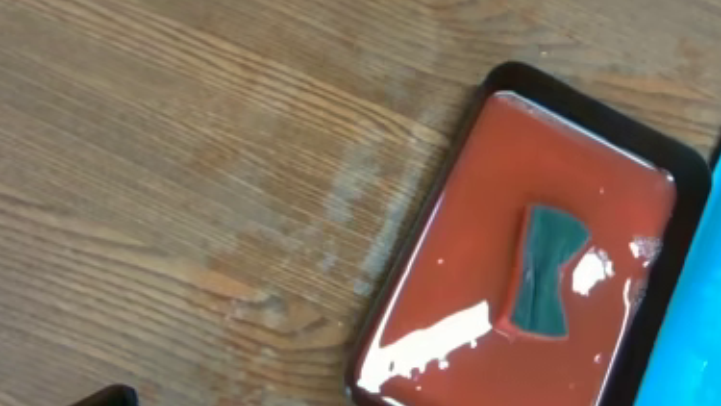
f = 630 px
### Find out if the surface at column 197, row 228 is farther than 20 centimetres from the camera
yes

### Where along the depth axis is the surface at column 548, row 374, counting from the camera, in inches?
16.9 inches

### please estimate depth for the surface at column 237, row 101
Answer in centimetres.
48.0 centimetres

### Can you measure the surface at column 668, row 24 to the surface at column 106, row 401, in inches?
21.3 inches

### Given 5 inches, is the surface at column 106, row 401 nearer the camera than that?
yes

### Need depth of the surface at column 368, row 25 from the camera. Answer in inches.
19.5 inches

